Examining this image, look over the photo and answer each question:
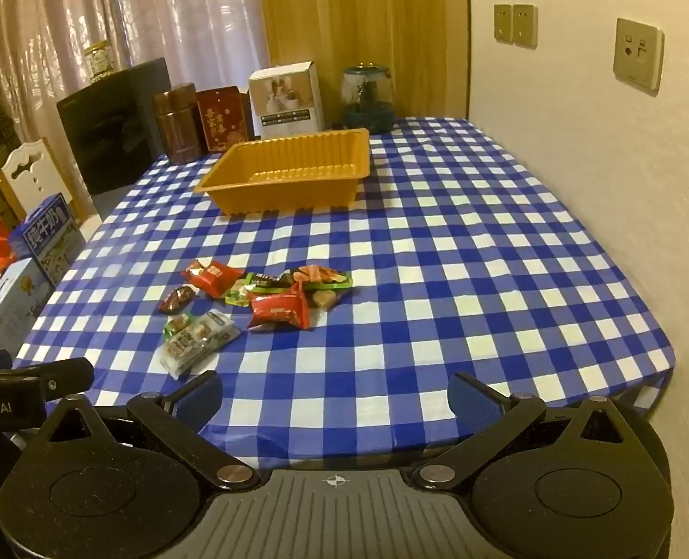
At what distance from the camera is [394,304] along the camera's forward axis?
1.204ft

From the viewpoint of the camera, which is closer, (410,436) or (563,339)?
(410,436)

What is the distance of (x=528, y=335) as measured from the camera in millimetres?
316

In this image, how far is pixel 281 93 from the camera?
66.0 centimetres

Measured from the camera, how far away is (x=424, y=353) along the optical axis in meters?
0.316

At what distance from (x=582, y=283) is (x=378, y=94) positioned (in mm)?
588

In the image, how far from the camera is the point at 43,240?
73.2cm

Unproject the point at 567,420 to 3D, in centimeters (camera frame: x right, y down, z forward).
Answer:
(5.7, 3.5, 6.9)

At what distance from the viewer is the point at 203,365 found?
323 mm

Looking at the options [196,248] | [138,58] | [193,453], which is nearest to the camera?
[193,453]

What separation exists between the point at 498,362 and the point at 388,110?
0.639m

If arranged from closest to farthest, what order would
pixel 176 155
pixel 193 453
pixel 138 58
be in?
pixel 193 453 → pixel 176 155 → pixel 138 58

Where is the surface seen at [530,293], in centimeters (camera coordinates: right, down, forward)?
(21.7, 1.4, 36.0)

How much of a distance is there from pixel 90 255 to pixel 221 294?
1.099ft

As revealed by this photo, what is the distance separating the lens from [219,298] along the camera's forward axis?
1.309ft

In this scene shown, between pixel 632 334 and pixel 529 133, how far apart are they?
1.482 ft

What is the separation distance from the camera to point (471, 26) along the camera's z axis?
0.669 metres

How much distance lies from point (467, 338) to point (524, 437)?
0.880 feet

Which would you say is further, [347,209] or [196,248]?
[347,209]

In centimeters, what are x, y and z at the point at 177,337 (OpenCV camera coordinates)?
(-17.4, 6.0, 32.7)

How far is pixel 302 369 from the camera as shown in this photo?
0.314 meters

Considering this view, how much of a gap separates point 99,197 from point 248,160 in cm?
74.8

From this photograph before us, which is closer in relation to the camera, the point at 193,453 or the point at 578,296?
the point at 193,453
